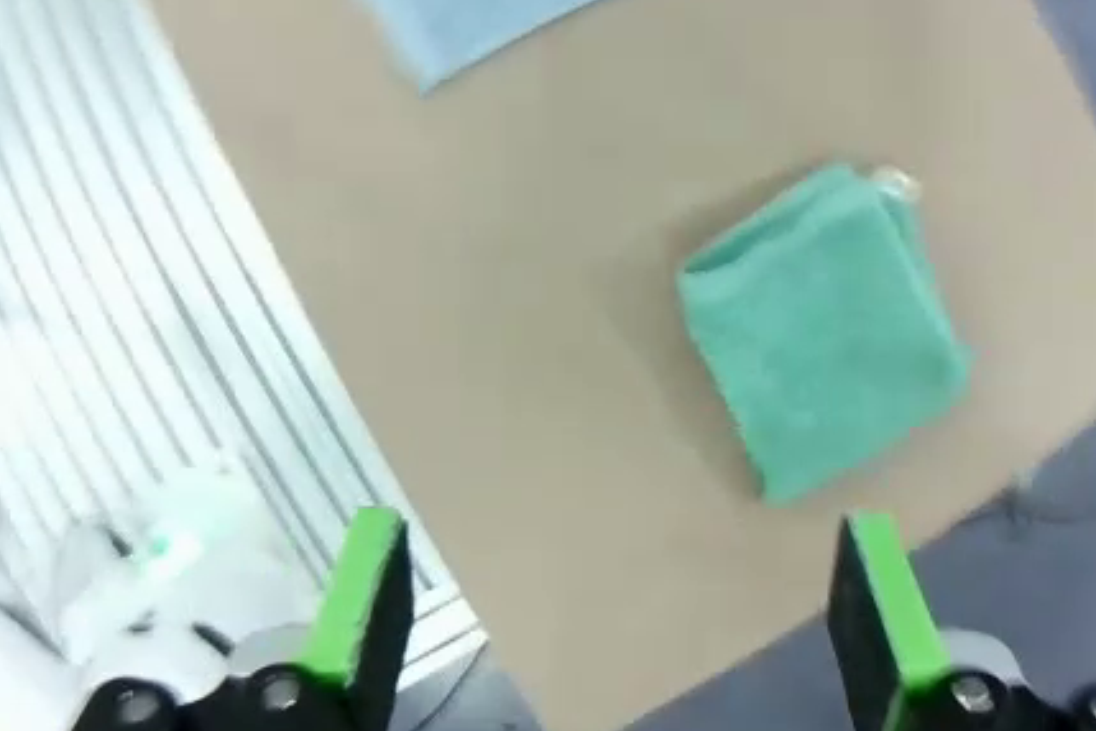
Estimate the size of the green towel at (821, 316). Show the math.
Actual span ≈ 18.5 cm
Opposite edges: (770, 203), (882, 450)
Span in the image = √((882 - 770)² + (450 - 203)²) = 271 px
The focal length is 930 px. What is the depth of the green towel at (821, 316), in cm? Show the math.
Depth = focal length × actual span / span in the image = 930 × 18.5 / 271 = 63.5 cm
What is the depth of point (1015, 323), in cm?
66.3
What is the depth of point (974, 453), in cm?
65.4
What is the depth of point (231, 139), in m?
0.556
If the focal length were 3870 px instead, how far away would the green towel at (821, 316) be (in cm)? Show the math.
Depth = focal length × actual span / span in the image = 3870 × 18.5 / 271 = 264.2 cm
